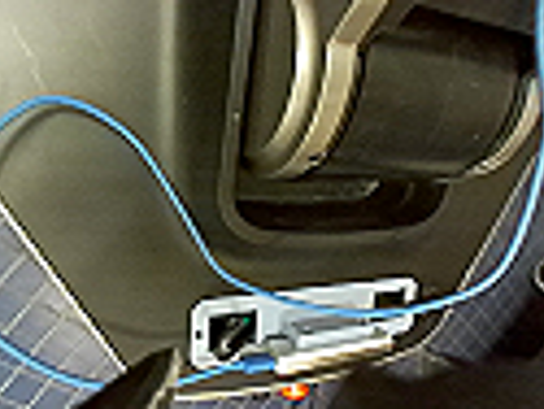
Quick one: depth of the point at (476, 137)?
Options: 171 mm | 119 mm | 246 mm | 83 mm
246 mm

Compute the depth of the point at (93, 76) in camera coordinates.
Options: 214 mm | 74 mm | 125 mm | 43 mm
214 mm

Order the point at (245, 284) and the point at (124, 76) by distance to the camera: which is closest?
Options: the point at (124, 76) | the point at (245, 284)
the point at (124, 76)

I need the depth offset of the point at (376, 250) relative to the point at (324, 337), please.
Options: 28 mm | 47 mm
47 mm

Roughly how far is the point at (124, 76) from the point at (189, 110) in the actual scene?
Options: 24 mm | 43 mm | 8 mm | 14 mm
43 mm

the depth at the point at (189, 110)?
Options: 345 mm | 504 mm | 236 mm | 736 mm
236 mm

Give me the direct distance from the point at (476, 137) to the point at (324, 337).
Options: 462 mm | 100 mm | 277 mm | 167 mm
167 mm

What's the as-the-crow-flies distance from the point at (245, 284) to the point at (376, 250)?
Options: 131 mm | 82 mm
131 mm

